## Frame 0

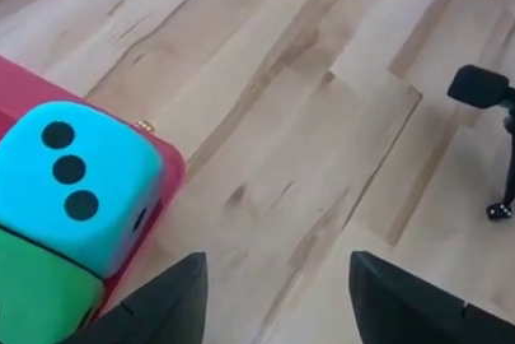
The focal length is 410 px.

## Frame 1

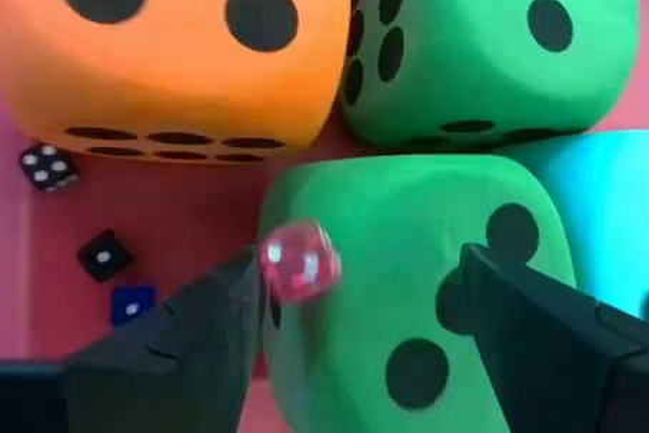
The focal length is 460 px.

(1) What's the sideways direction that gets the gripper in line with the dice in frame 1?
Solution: right
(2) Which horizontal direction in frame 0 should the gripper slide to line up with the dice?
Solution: left
